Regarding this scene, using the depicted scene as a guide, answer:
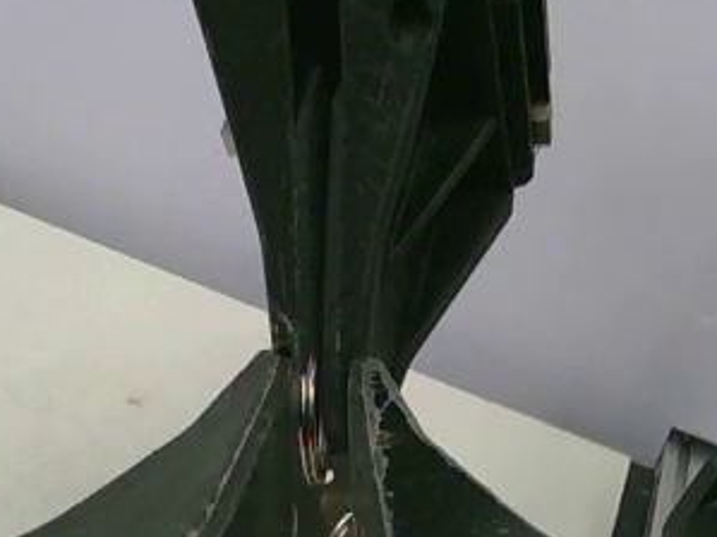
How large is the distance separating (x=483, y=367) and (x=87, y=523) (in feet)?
2.393

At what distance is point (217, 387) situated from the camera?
0.670 meters

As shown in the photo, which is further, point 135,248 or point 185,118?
point 135,248

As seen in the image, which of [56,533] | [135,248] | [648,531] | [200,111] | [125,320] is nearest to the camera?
[56,533]

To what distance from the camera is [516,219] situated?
0.748m

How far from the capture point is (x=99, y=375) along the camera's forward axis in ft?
2.130

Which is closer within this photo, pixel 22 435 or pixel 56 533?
pixel 56 533

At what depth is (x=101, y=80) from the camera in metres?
0.850

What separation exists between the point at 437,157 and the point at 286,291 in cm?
4.3

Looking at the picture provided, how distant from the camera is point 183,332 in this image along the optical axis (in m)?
0.726

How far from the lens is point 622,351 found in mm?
746

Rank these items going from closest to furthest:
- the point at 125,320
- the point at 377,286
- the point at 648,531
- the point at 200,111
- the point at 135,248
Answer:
the point at 377,286 < the point at 648,531 < the point at 125,320 < the point at 200,111 < the point at 135,248

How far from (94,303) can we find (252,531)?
0.665 meters

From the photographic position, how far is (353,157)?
0.167 m

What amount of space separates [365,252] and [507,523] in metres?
0.089

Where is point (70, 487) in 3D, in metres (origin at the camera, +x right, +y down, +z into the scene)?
(-0.165, 0.126, 0.538)

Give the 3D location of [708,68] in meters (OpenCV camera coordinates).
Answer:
(0.245, -0.140, 0.660)

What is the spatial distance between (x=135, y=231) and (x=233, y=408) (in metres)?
0.796

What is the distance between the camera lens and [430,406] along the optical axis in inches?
27.99

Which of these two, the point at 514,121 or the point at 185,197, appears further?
the point at 185,197

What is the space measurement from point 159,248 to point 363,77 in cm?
74.1

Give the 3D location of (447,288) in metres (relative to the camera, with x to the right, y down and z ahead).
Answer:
(0.019, 0.004, 0.200)

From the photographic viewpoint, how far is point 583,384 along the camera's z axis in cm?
76.7
